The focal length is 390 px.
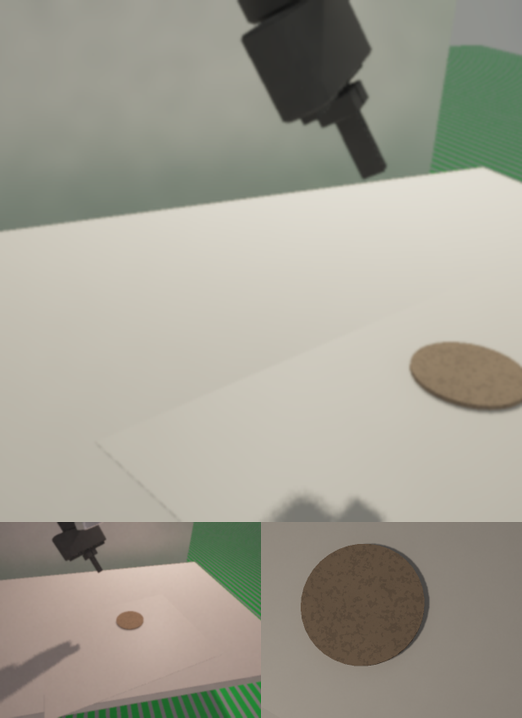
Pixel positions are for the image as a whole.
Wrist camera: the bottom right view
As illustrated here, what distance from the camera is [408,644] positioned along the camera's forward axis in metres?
0.270

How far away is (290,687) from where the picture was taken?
0.891 ft

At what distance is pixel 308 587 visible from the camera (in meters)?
0.280

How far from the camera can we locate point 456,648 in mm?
268

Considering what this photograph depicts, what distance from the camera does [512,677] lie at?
26.1cm

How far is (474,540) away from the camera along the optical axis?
0.923 ft

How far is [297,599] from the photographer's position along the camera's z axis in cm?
28.4

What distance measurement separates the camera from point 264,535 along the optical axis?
0.295 metres

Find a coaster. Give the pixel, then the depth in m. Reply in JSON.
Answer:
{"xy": [362, 605], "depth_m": 0.275}

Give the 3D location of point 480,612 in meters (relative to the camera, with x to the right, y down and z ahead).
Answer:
(0.061, -0.005, 0.271)
